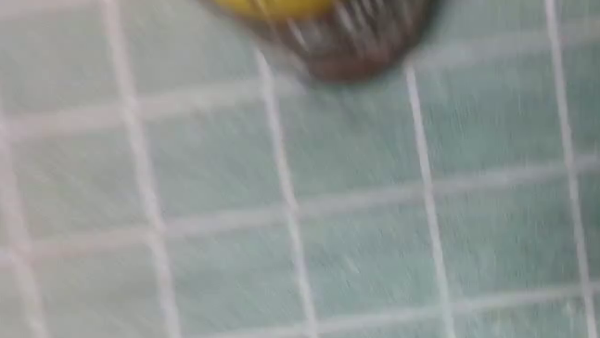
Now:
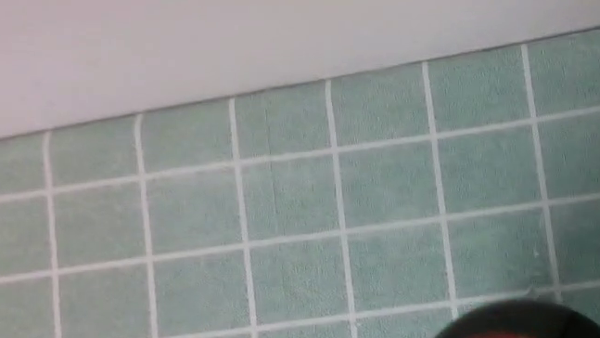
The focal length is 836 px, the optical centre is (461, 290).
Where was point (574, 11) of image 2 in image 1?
out of view
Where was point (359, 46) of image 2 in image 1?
out of view
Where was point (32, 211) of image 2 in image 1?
out of view
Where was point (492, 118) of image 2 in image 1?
out of view
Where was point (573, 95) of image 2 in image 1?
out of view
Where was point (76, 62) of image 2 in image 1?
out of view
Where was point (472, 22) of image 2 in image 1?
out of view
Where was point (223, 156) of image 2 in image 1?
out of view
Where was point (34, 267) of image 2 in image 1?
out of view
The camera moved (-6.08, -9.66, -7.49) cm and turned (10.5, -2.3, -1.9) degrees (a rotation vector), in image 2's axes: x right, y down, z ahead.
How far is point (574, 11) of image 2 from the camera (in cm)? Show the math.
In image 1: out of view, so can't triangulate
Estimated depth ≈ 38.5 cm
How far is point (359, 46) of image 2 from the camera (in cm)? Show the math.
In image 1: out of view, so can't triangulate
Estimated depth ≈ 39.0 cm
